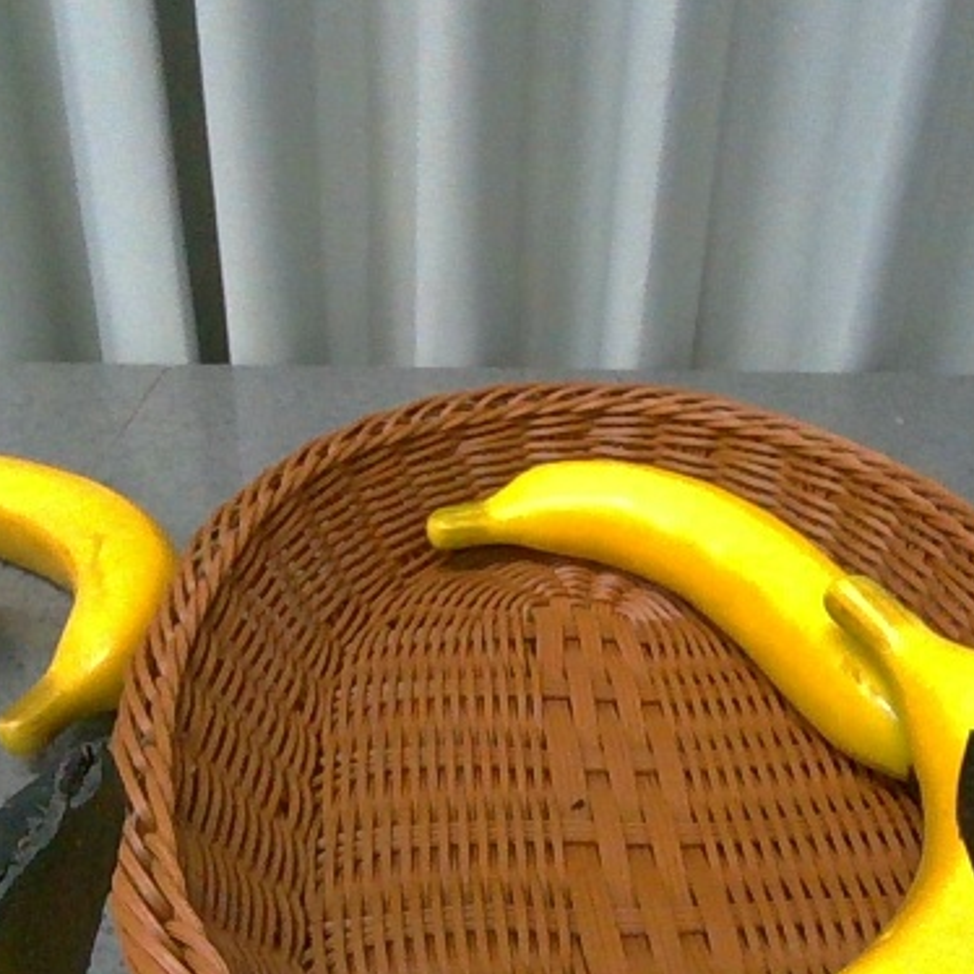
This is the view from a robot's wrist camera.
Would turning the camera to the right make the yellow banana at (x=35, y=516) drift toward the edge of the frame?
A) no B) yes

B

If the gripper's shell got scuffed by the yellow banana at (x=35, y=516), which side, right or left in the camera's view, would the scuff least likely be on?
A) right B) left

A

